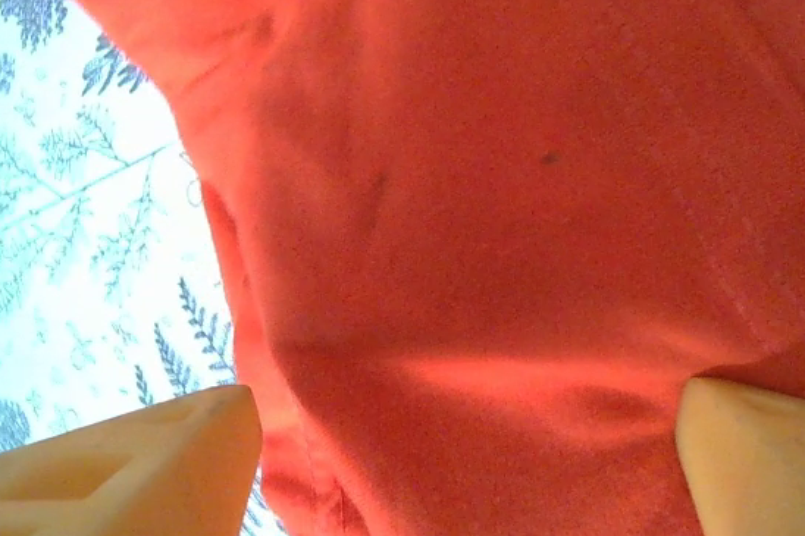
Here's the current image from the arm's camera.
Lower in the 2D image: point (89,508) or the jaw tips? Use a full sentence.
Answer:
In the 2D image, point (89,508) appears lower than the jaw tips.
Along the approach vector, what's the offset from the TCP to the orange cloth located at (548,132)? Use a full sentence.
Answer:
Along where the gripper points, the separation between its tips and the orange cloth located at (548,132) is 2.4 centimeters.
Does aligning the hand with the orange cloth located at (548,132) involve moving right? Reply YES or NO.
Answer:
YES
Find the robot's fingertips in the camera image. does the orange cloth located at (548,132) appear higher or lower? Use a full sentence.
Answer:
In the camera image, the orange cloth located at (548,132) appears higher than the robot's fingertips.
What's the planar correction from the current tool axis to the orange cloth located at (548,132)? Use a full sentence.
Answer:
The sideways and vertical offset from the gripper's axis to the orange cloth located at (548,132) is 1.4 centimeters right and 3.9 centimeters up.
